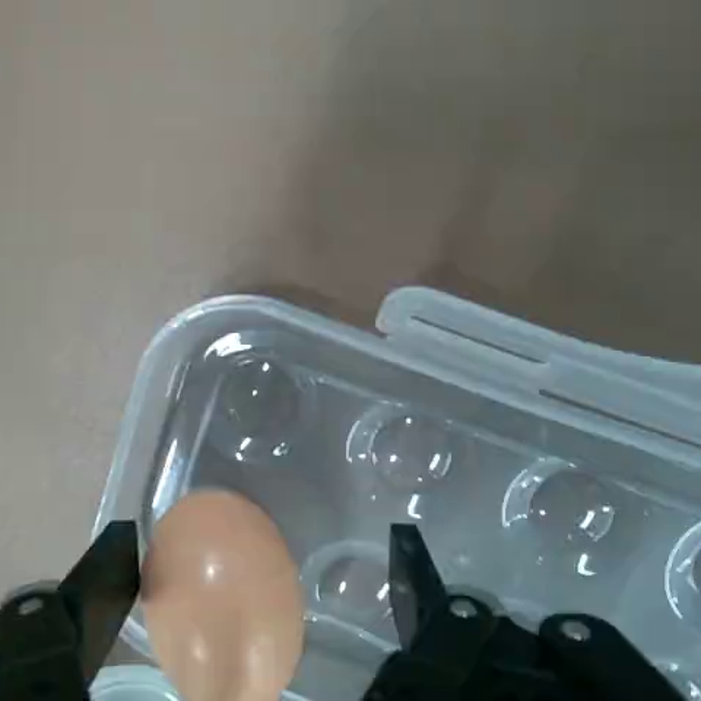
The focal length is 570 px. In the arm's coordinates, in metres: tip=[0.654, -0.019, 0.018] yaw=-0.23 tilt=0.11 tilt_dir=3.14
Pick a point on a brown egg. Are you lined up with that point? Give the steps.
Brown egg: at (221, 583)
Spot straight below the gripper: (266, 542)
Gap right in the picture ~ -0.005 m
Gap up in the picture ~ 0.004 m
Picture right, in the arm's axes = (cos(yaw), sin(yaw)) = (cos(-0.23), sin(-0.23)) = (0.974, -0.228)
Picture up, in the arm's axes = (-sin(yaw), cos(yaw)) = (0.228, 0.974)
Move = gap right * picture right + gap up * picture up = -0.005 * (0.974, -0.228) + 0.004 * (0.228, 0.974) = (-0.004, 0.005) m
New position = tip + move = (0.654, -0.019) + (-0.004, 0.005) = (0.650, -0.014) m
Distance to move = sqrt((-0.004)**2 + 0.005**2) = 0.006 m
Lined up (within 0.02 m)? 0.006 < 0.02, so yes
